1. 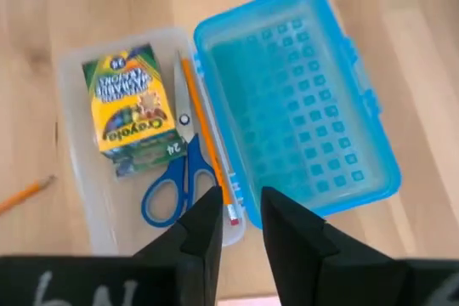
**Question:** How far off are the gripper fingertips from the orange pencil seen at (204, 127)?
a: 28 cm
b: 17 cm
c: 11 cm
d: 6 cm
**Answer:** b

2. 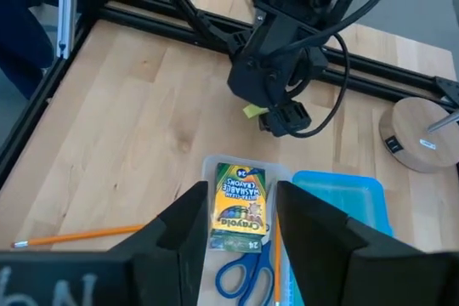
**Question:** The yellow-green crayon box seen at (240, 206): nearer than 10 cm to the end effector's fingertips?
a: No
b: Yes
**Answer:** a

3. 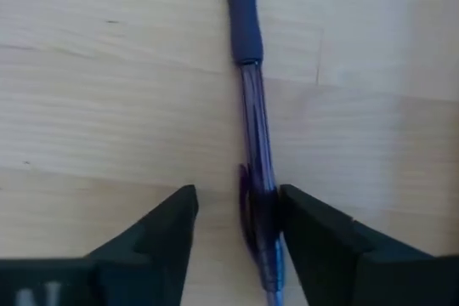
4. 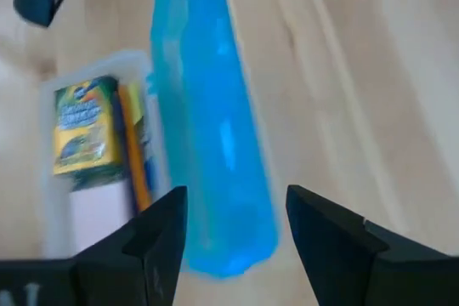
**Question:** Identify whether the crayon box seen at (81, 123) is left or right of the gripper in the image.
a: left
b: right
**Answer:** a

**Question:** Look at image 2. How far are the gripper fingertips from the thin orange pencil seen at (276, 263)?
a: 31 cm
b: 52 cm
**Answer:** a

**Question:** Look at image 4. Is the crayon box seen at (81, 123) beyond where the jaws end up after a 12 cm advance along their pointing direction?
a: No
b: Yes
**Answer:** b

